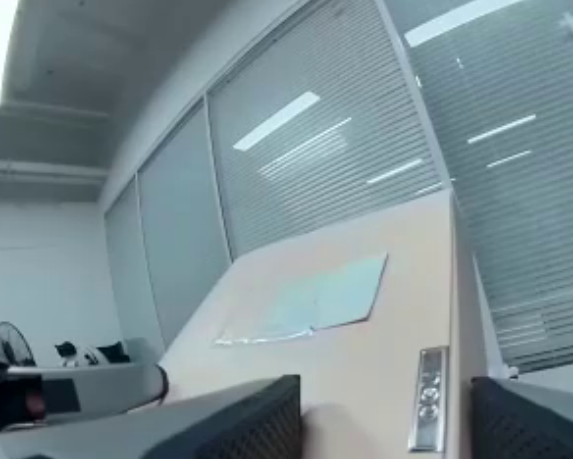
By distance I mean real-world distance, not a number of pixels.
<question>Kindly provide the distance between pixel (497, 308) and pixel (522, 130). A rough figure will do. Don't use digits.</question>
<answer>Twenty inches</answer>
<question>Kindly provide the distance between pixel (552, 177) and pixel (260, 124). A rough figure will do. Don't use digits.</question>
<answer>Forty-six inches</answer>
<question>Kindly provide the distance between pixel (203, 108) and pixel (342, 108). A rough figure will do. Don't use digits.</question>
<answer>Thirty-nine inches</answer>
